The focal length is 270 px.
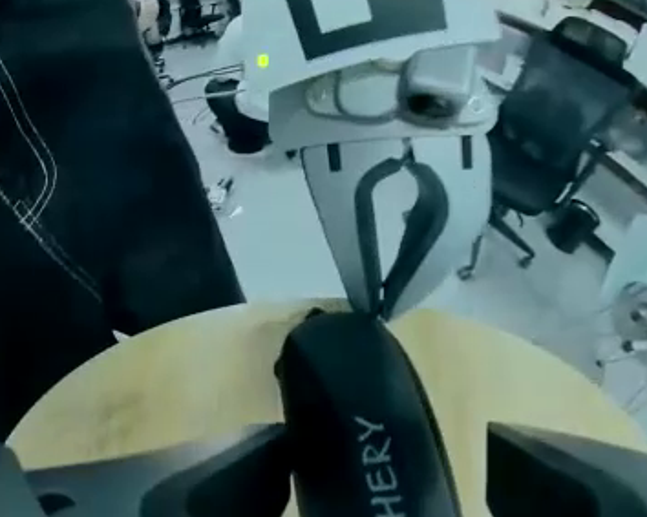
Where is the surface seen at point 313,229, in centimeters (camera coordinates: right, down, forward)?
(-4.9, -13.9, 132.7)

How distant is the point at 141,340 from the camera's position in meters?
0.180

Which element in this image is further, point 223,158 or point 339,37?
point 223,158

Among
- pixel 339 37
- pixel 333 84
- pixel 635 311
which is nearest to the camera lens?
pixel 339 37

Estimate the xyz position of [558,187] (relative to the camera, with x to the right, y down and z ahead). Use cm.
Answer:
(90.7, -31.4, 83.6)

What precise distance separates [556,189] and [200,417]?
1.235 metres

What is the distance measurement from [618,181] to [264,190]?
230.9 centimetres

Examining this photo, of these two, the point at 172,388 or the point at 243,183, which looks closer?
the point at 172,388

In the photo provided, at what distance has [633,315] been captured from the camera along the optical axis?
0.921 meters

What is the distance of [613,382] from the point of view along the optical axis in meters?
0.722

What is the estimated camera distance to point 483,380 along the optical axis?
15.6 centimetres

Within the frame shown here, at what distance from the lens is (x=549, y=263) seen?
114.8 centimetres

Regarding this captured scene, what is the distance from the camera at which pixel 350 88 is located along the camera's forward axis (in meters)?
0.105

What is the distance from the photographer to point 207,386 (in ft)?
0.531

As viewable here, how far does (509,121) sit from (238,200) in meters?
1.397

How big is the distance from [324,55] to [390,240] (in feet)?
3.844

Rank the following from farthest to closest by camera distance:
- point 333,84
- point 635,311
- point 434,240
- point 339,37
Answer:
point 635,311 > point 434,240 > point 333,84 > point 339,37

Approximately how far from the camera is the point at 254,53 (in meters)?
0.092

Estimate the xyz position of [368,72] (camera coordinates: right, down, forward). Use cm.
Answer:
(1.5, -7.5, 10.0)

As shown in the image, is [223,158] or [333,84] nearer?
[333,84]

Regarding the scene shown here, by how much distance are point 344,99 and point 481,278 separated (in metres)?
1.219

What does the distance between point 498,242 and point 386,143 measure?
4.613ft

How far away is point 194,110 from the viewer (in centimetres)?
210.0
